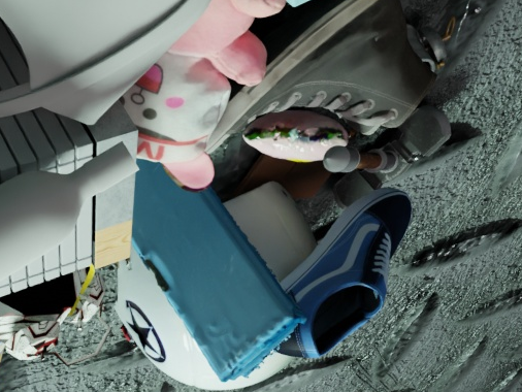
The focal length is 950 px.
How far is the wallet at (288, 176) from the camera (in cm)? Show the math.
Edges: (230, 197), (331, 175)
Physical span ≈ 11.2 cm
Span in pixels = √((331 - 230)² + (197 - 175)²) = 103 px
Distance = focal length · physical span / span in pixels = 950 · 11.2 / 103 = 103.3 cm
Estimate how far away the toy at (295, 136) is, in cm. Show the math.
Edges: (242, 136), (348, 136)
Physical span ≈ 10.5 cm
Span in pixels = 348 - 242 = 106 px
Distance = focal length · physical span / span in pixels = 950 · 10.5 / 106 = 94.1 cm
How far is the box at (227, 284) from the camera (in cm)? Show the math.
Edges: (139, 163), (267, 356)
Physical span ≈ 20.7 cm
Span in pixels = √((267 - 139)² + (356 - 163)²) = 232 px
Distance = focal length · physical span / span in pixels = 950 · 20.7 / 232 = 84.8 cm
